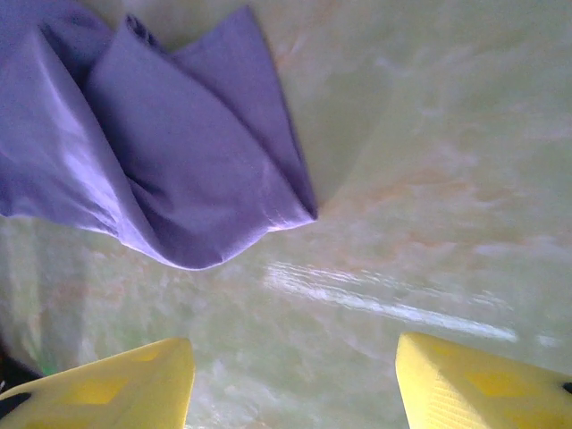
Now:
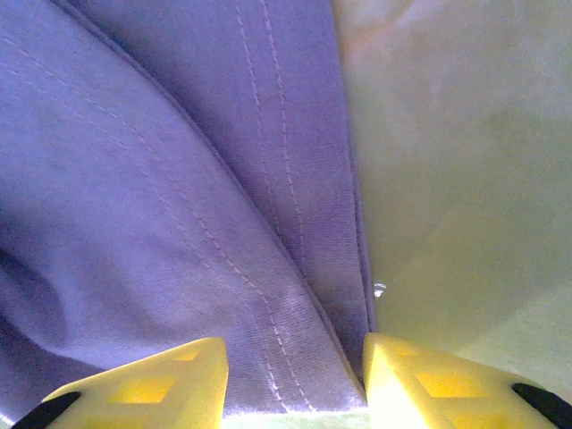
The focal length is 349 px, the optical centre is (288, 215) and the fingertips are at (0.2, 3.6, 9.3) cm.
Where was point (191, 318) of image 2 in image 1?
[228, 191]
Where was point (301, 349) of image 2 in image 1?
[275, 192]
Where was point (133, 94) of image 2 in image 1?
[200, 97]
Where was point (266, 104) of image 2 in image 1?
[249, 89]
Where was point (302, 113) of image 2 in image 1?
[263, 90]
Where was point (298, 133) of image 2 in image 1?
[263, 98]
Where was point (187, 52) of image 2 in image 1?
[219, 76]
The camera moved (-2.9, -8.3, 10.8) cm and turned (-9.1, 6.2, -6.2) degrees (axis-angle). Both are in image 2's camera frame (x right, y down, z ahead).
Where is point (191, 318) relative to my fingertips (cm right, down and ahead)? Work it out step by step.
In image 1: (228, 191)
Lens distortion: small
With the camera's turn undone = (228, 191) rotated by (9.1, -6.2, 6.2) degrees = (192, 124)
Shift in y = 124 - 318 = -194 px
Pixels from centre = 124 - 215 = -91 px
Depth = (focal length * move down - pixels from centre * move ahead) / shift = (349 * (-8.3) - (-91) * 10.8) / (-194) = (-2896.7 - (-982.8)) / (-194) = -1913.9 / (-194) = 9.9 cm
Right of the camera = (x - centre x) * depth / focal length = (191 - 288) * 9.9 / 349 = -2.8 cm
Down from the camera = (y - centre y) * depth / focal length = (318 - 215) * 9.9 / 349 = 2.9 cm
Offset = (right, down, depth) - fingertips = (-2.8, 2.9, 9.9) - (0.2, 3.6, 9.3) = (-3.0, -0.7, 0.6) cm
Between the fingers? maybe
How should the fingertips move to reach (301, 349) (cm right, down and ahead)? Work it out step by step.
In image 1: (275, 192)
Lens distortion: small
With the camera's turn undone = (275, 192) rotated by (9.1, -6.2, 6.2) degrees = (242, 131)
Shift in y = 131 - 349 = -218 px
Pixels from centre = 131 - 215 = -84 px
Depth = (focal length * move down - pixels from centre * move ahead) / shift = (349 * (-8.3) - (-84) * 10.8) / (-218) = (-2896.7 - (-907.2)) / (-218) = -1989.5 / (-218) = 9.1 cm
Right of the camera = (x - centre x) * depth / focal length = (301 - 288) * 9.1 / 349 = 0.3 cm
Down from the camera = (y - centre y) * depth / focal length = (349 - 215) * 9.1 / 349 = 3.5 cm
Offset = (right, down, depth) - fingertips = (0.3, 3.5, 9.1) - (0.2, 3.6, 9.3) = (0.1, -0.1, -0.2) cm
Between the fingers? yes
